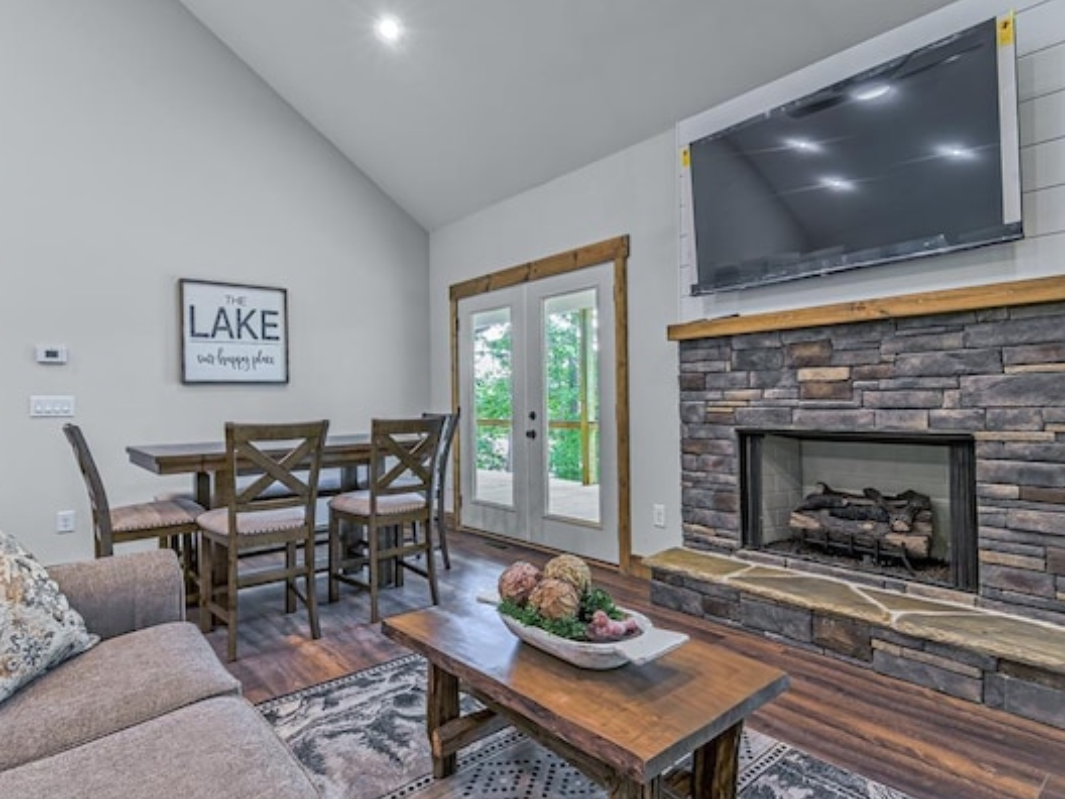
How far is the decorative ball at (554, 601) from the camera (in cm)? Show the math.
Opposite edges: (528, 598), (580, 598)
Physical size ≈ 12.8 cm
Size in pixels = 580 - 528 = 52 px
Focal length ≈ 640 px
Distance = focal length × physical size / size in pixels = 640 × 12.8 / 52 = 157.5 cm
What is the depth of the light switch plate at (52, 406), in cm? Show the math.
Opposite edges: (29, 406), (75, 406)
Physical size ≈ 28.8 cm
Size in pixels = 75 - 29 = 46 px
Distance = focal length × physical size / size in pixels = 640 × 28.8 / 46 = 400.7 cm
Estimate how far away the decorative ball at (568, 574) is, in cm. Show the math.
Opposite edges: (545, 564), (592, 586)
Physical size ≈ 13.4 cm
Size in pixels = √((592 - 545)² + (586 - 564)²) = 52 px
Distance = focal length × physical size / size in pixels = 640 × 13.4 / 52 = 164.9 cm
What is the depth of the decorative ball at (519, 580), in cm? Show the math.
Opposite edges: (529, 562), (505, 602)
Physical size ≈ 12.2 cm
Size in pixels = √((529 - 505)² + (602 - 562)²) = 47 px
Distance = focal length × physical size / size in pixels = 640 × 12.2 / 47 = 166.1 cm
